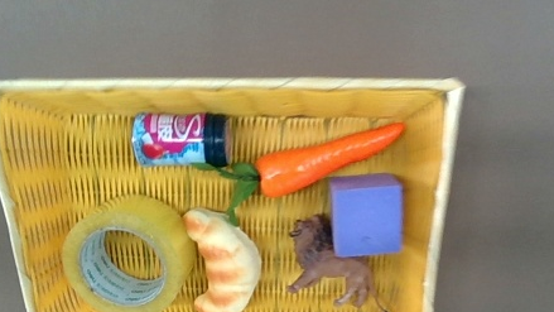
**Which object is smaller, the tape or the yellow basket at column 56, row 134, in terms of real physical size? Answer in JSON.**
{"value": "tape"}

**Please say which way the yellow basket at column 56, row 134 must be moved horizontally for it to be centred in this photo. Answer in JSON.**
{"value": "right"}

**If the robot picked up the croissant, which horizontal direction would it need to carry it to reach the tape? Answer in JSON.**
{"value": "left"}

**To be placed on the yellow basket at column 56, row 134, does the tape have to go down or up in the frame? Answer in JSON.**
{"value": "up"}

**On the screen, to get to the croissant, which vertical direction does the yellow basket at column 56, row 134 need to take? Answer in JSON.**
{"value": "down"}

